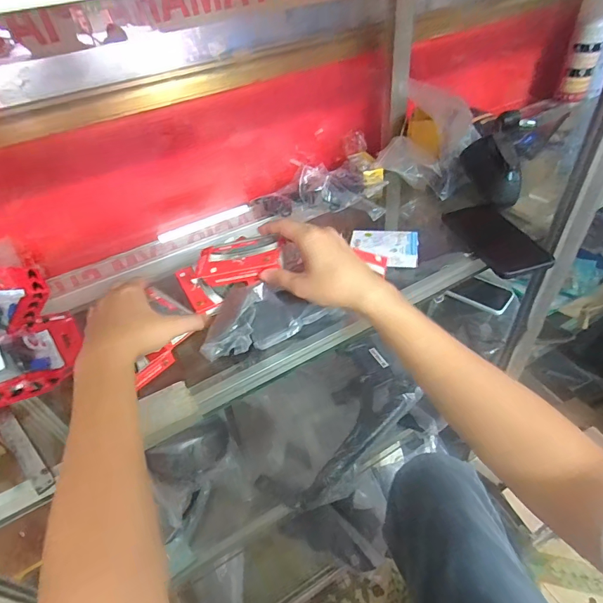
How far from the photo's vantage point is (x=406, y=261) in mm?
532

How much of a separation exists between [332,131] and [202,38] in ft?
0.905

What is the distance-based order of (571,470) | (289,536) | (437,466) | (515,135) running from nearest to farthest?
(571,470), (437,466), (515,135), (289,536)

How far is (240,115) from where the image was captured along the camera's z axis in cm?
76.9

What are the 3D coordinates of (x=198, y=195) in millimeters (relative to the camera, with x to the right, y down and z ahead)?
(-220, -228, 857)

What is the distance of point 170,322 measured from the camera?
1.481 ft

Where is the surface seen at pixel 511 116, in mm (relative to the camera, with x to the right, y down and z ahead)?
(387, -338, 724)

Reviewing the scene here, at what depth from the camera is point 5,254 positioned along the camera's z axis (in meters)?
0.575

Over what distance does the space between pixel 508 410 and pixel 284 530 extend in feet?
2.706

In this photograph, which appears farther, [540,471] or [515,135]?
[515,135]

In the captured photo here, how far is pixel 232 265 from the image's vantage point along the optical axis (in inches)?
19.13

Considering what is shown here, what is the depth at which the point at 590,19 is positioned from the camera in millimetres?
880

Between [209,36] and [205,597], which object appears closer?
[209,36]

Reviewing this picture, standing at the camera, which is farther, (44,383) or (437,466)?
(437,466)

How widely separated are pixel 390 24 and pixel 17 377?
0.733m

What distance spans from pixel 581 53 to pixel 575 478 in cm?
88.8

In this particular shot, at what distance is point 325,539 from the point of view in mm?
965

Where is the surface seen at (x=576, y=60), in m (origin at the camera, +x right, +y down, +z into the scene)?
(0.577, -0.504, 0.829)

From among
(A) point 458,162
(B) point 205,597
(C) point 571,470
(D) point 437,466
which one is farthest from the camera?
(B) point 205,597

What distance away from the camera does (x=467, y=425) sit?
380mm

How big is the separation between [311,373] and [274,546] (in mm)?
480

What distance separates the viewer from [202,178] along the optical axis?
83.9 cm

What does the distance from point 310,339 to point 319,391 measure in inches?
15.81
